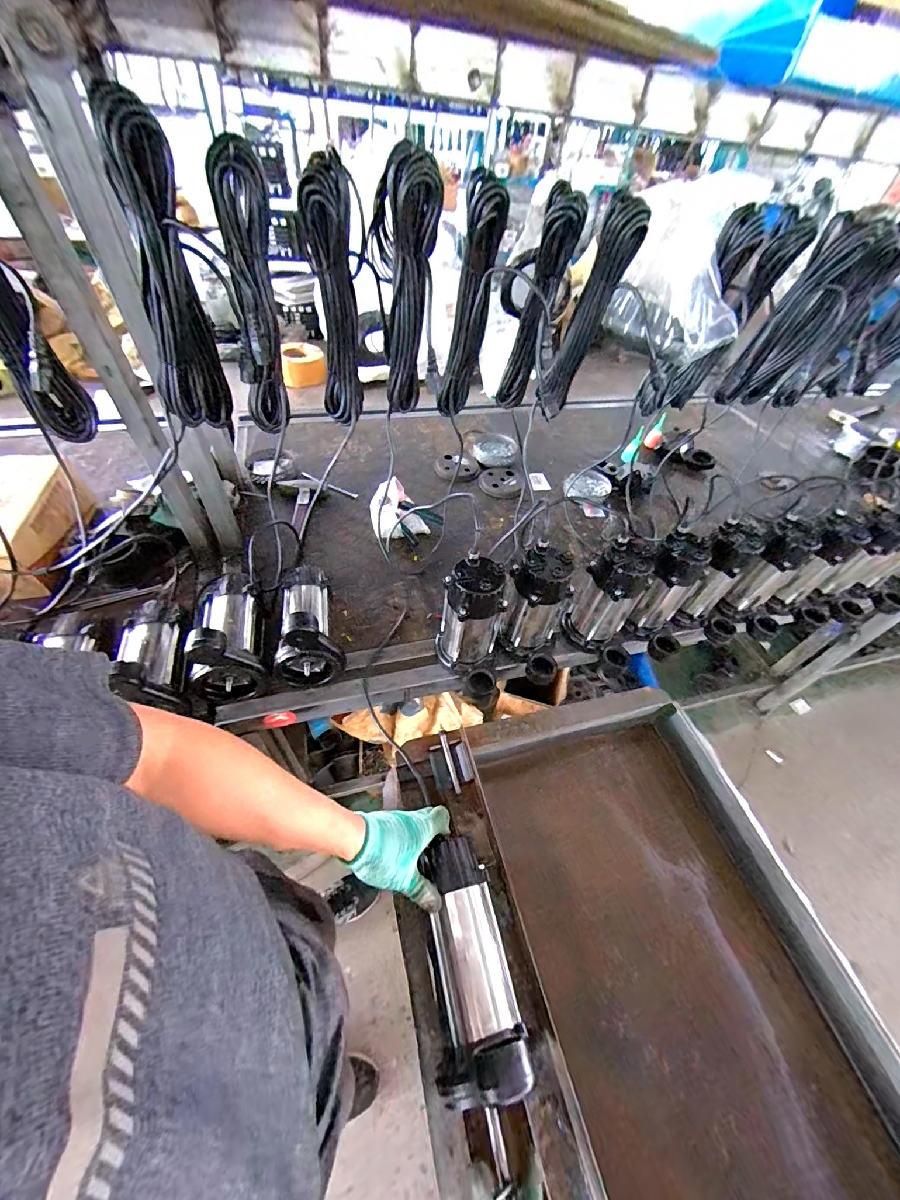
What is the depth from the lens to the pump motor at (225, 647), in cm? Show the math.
Opposite edges: (222, 575), (230, 701)
Real span across the view ≈ 22.4 cm
Span in pixels = √((230 − 222)² + (701 − 575)²) = 126 px
Focal length ≈ 420 px
Distance = focal length × real span ÷ span in pixels = 420 × 22.4 ÷ 126 = 74.7 cm
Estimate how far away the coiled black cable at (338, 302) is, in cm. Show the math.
Opposite edges: (319, 151), (337, 422)
Real span across the view ≈ 45.5 cm
Span in pixels = √((337 − 319)² + (422 − 151)²) = 272 px
Distance = focal length × real span ÷ span in pixels = 420 × 45.5 ÷ 272 = 70.3 cm
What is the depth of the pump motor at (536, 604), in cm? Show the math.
Opposite edges: (550, 543), (527, 679)
Real span across the view ≈ 25.3 cm
Span in pixels = √((550 − 527)² + (679 − 543)²) = 138 px
Distance = focal length × real span ÷ span in pixels = 420 × 25.3 ÷ 138 = 77.0 cm
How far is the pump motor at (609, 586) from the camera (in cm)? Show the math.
Opposite edges: (640, 538), (574, 644)
Real span across the view ≈ 24.8 cm
Span in pixels = √((640 − 574)² + (644 − 538)²) = 125 px
Distance = focal length × real span ÷ span in pixels = 420 × 24.8 ÷ 125 = 83.3 cm
